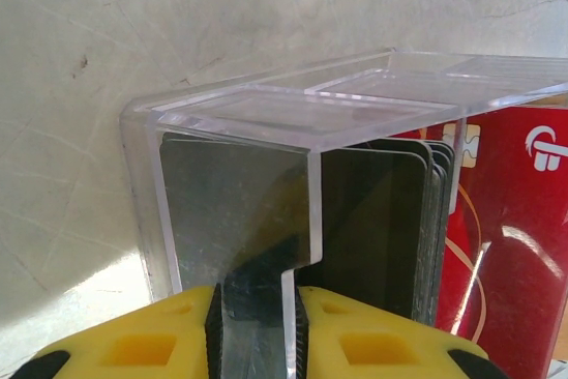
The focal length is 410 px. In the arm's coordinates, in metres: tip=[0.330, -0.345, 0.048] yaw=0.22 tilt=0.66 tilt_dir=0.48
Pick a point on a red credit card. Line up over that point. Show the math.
Red credit card: at (518, 221)
Spot straight below the gripper: (257, 308)
Offset right in the image ~ 0.056 m
Offset up in the image ~ 0.016 m
Image right, in the arm's axes = (cos(yaw), sin(yaw)) = (cos(0.22), sin(0.22)) = (0.976, 0.218)
Image up, in the arm's axes = (-sin(yaw), cos(yaw)) = (-0.218, 0.976)
Move = offset right * image right + offset up * image up = 0.056 * (0.976, 0.218) + 0.016 * (-0.218, 0.976) = (0.051, 0.028) m
Target = tip + move = (0.330, -0.345) + (0.051, 0.028) = (0.381, -0.317) m
Distance to move = sqrt(0.051**2 + 0.028**2) = 0.058 m
Lined up before moving (within 0.02 m)? 0.058 >= 0.02, so no
